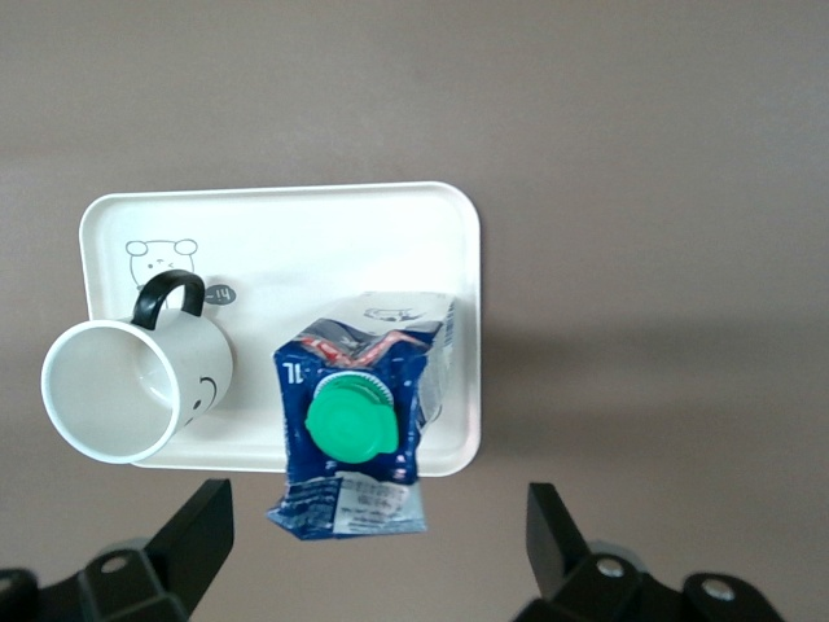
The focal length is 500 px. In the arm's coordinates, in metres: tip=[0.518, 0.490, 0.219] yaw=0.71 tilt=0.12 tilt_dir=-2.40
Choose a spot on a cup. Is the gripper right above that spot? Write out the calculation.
Cup: pixel (124, 382)
Spot straight below the gripper: (394, 468)
Error right in the picture ≈ -0.237 m
Error up in the picture ≈ -0.018 m (measured parallel to the ground, though from here the point appears above the landing spot)
Picture right, in the arm's axes = (cos(yaw), sin(yaw)) = (cos(0.71), sin(0.71)) = (0.758, 0.652)
Picture up, in the arm's axes = (-sin(yaw), cos(yaw)) = (-0.652, 0.758)
Move = error right · picture right + error up · picture up = -0.237 · (0.758, 0.652) + (-0.018) · (-0.652, 0.758) = (-0.168, -0.168) m
New position = tip + move = (0.518, 0.490) + (-0.168, -0.168) = (0.350, 0.322) m
Length of the move = √((-0.168)² + (-0.168)²) = 0.238 m
Lined up (within 0.02 m)? 0.238 ≥ 0.02, so no
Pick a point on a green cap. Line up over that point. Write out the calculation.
Green cap: pixel (352, 421)
Spot straight below the gripper: (394, 468)
Error right in the picture ≈ -0.013 m
Error up in the picture ≈ 0.020 m
Picture right, in the arm's axes = (cos(yaw), sin(yaw)) = (cos(0.71), sin(0.71)) = (0.758, 0.652)
Picture up, in the arm's axes = (-sin(yaw), cos(yaw)) = (-0.652, 0.758)
Move = error right · picture right + error up · picture up = -0.013 · (0.758, 0.652) + 0.020 · (-0.652, 0.758) = (-0.023, 0.007) m
New position = tip + move = (0.518, 0.490) + (-0.023, 0.007) = (0.495, 0.497) m
Length of the move = √((-0.023)² + 0.007²) = 0.024 m
Lined up before moving (within 0.02 m)? 0.024 ≥ 0.02, so no
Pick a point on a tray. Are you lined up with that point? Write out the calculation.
Tray: pixel (277, 253)
Spot straight below the gripper: (394, 468)
Error right in the picture ≈ -0.120 m
Error up in the picture ≈ 0.080 m
Picture right, in the arm's axes = (cos(yaw), sin(yaw)) = (cos(0.71), sin(0.71)) = (0.758, 0.652)
Picture up, in the arm's axes = (-sin(yaw), cos(yaw)) = (-0.652, 0.758)
Move = error right · picture right + error up · picture up = -0.120 · (0.758, 0.652) + 0.080 · (-0.652, 0.758) = (-0.143, -0.018) m
New position = tip + move = (0.518, 0.490) + (-0.143, -0.018) = (0.375, 0.472) m
Length of the move = √((-0.143)² + (-0.018)²) = 0.144 m
Lined up (within 0.02 m)? 0.144 ≥ 0.02, so no
